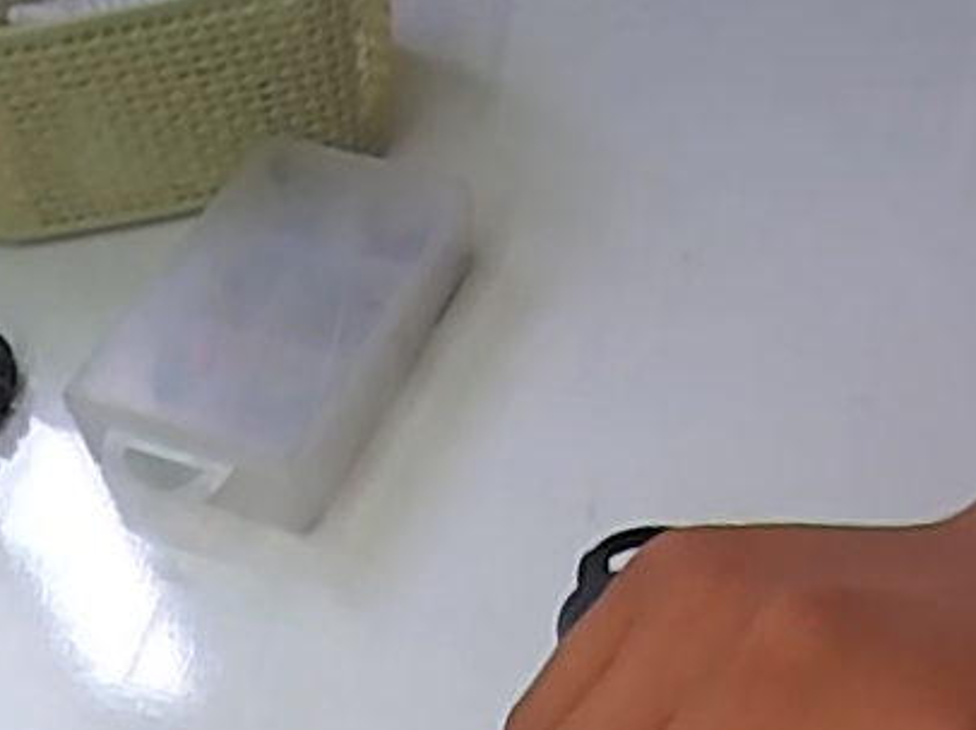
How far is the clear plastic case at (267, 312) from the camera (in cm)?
39.2
